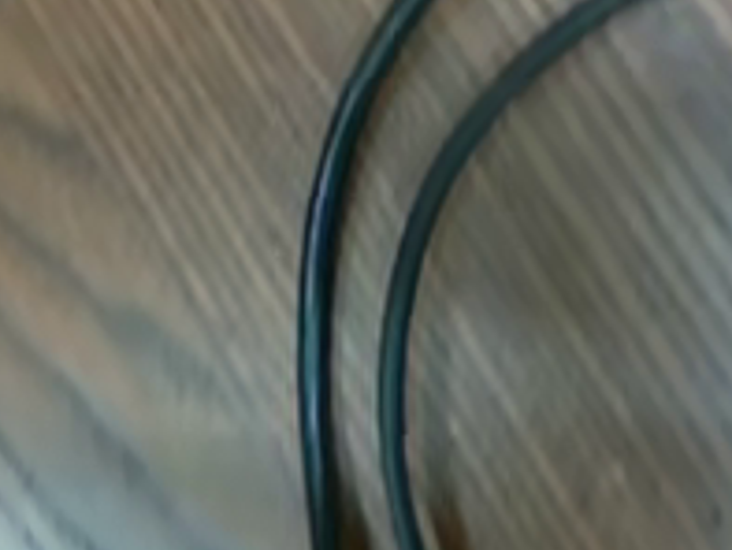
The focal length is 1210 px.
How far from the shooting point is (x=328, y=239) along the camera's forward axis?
0.197 metres

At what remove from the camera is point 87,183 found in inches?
8.07

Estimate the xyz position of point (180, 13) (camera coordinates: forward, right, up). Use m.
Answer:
(0.202, -0.032, 0.045)

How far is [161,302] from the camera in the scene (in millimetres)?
203

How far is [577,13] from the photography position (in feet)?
0.629

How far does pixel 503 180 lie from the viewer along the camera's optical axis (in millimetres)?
194

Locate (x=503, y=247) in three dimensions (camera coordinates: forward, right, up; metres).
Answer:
(0.195, 0.020, 0.004)

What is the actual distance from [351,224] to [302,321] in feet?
0.057

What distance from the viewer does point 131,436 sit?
0.204 metres

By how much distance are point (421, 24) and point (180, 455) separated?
0.266ft

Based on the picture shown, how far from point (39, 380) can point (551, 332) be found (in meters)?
0.086

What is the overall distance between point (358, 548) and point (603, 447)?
0.041 meters

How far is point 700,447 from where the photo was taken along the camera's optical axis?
0.624ft

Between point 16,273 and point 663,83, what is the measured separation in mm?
110

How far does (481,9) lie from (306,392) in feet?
0.218

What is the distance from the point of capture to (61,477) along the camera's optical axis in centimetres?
20.6

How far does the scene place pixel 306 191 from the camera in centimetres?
19.9

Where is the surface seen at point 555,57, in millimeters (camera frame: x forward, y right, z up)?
(193, 28, 33)
